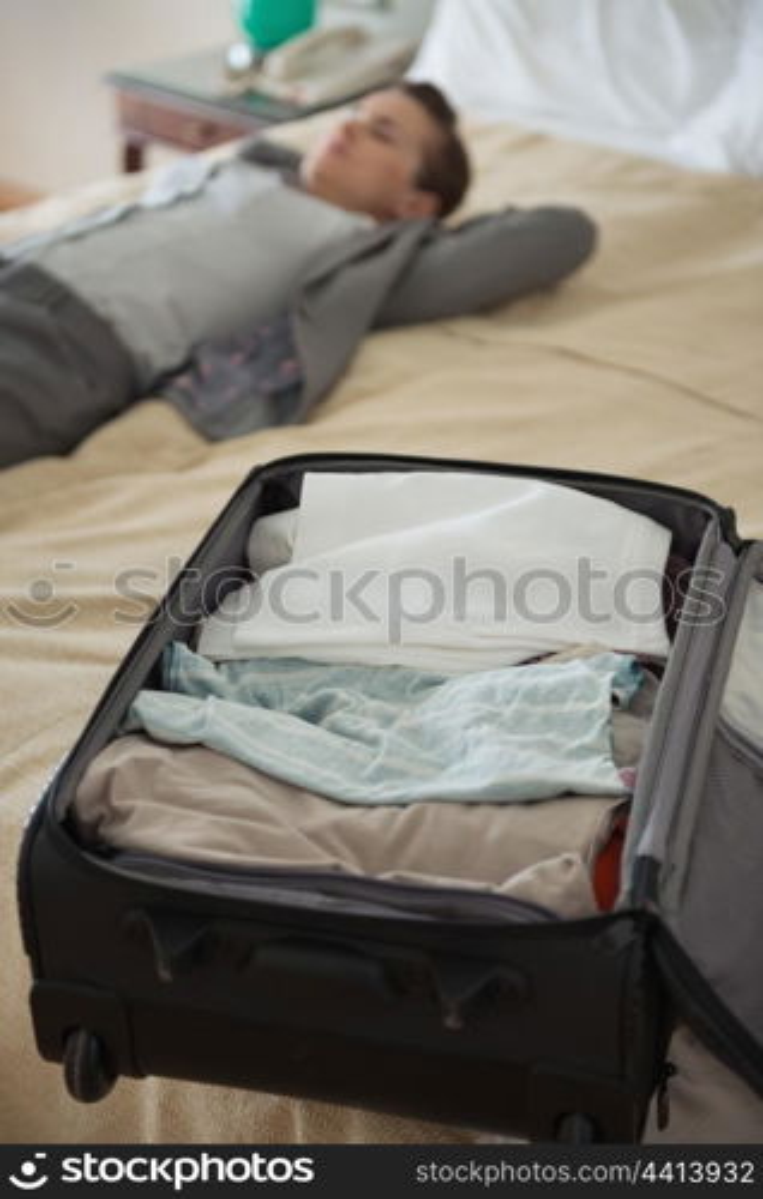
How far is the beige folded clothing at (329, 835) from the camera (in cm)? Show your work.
Edge pixels: (83, 781), (592, 859)
Physical span ≈ 29.7 cm
Span in the image = √((592 - 83)² + (859 - 781)²) = 515 px
Focal length ≈ 1510 px
Depth = focal length × physical span / span in the image = 1510 × 29.7 / 515 = 87.1 cm
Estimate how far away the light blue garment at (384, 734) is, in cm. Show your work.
Edge pixels: (127, 721), (613, 734)
Physical span ≈ 30.9 cm
Span in the image = √((613 - 127)² + (734 - 721)²) = 486 px
Depth = focal length × physical span / span in the image = 1510 × 30.9 / 486 = 96.0 cm
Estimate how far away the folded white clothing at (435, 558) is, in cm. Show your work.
Edge pixels: (201, 626), (665, 623)
Physical span ≈ 33.8 cm
Span in the image = √((665 - 201)² + (626 - 623)²) = 464 px
Depth = focal length × physical span / span in the image = 1510 × 33.8 / 464 = 110.0 cm
